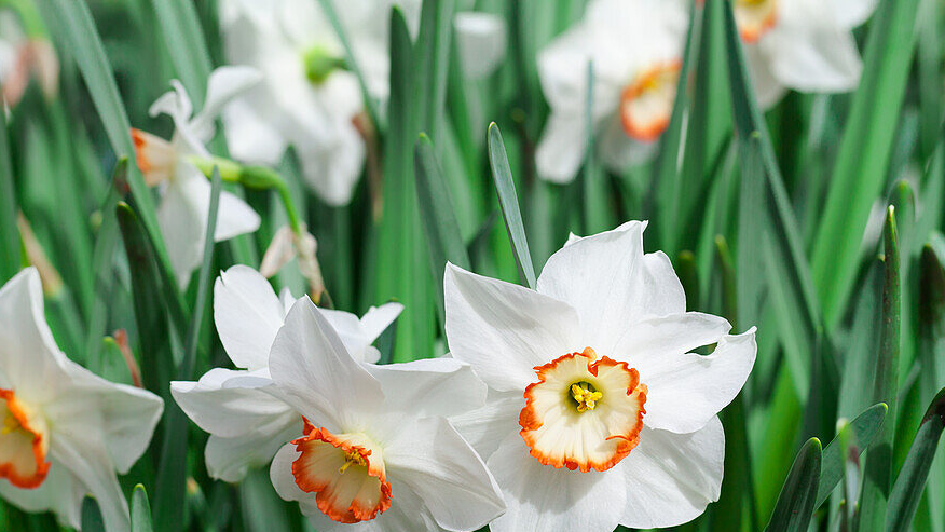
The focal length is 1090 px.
The daffodil flower center at pixel (583, 412) has a width of 29 mm.
In camera coordinates, the daffodil flower center at pixel (583, 412) has a depth of 248 mm.
